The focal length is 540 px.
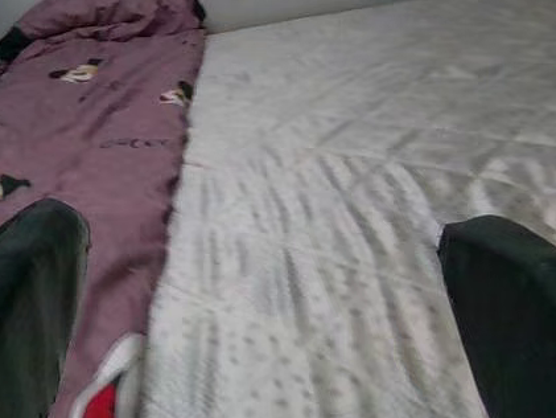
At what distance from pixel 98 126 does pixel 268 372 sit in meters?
0.543

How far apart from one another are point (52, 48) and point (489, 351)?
1.295 m

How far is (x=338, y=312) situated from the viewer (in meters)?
0.436

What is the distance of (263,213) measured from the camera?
57.6 centimetres

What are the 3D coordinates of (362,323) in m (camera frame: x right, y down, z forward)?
(0.064, 0.088, 0.423)

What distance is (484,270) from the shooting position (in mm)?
91

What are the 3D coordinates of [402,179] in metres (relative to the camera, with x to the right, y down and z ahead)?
(0.134, -0.033, 0.602)

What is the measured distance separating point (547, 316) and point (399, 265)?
16.16 inches

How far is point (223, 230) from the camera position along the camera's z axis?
557 mm

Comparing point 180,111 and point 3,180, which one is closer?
point 3,180

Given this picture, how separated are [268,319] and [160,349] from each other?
0.294 feet

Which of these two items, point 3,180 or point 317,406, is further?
point 3,180

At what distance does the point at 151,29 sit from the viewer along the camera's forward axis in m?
1.201

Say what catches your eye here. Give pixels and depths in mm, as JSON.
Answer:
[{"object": "purple printed sheet", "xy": [53, 146], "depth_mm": 756}, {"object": "pale quilted mattress", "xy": [423, 197], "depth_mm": 565}]

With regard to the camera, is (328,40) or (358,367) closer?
(358,367)

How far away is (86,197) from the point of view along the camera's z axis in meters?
0.604

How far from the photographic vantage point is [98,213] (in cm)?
56.8

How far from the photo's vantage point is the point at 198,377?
1.285ft
